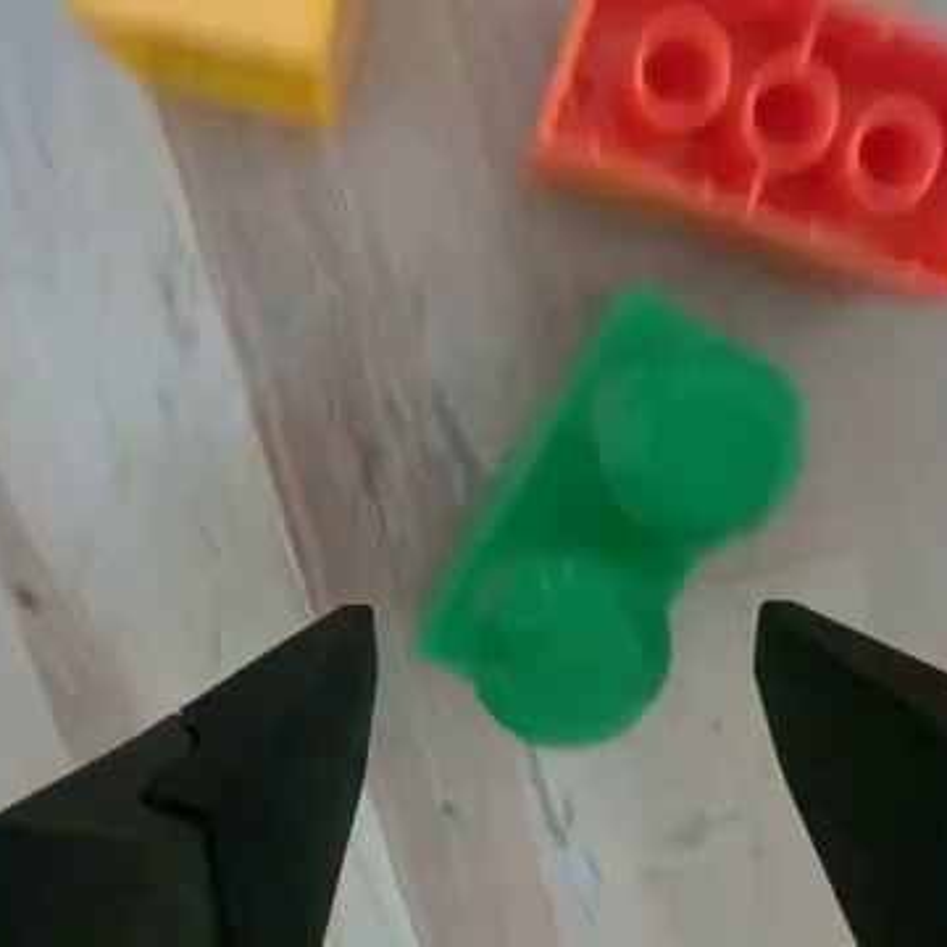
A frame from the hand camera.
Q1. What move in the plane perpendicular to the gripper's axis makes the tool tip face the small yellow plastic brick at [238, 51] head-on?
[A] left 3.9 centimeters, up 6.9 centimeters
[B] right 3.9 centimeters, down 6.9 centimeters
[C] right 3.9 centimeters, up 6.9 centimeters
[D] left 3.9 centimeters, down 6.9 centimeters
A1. A

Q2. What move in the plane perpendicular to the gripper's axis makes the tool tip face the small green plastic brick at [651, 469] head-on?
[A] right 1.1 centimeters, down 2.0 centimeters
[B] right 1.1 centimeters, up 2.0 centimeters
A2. B

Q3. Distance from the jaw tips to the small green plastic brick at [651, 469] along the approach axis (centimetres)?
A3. 0.5 centimeters.

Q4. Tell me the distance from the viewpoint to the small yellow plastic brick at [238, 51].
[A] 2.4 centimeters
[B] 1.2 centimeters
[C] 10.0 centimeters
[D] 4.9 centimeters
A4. C

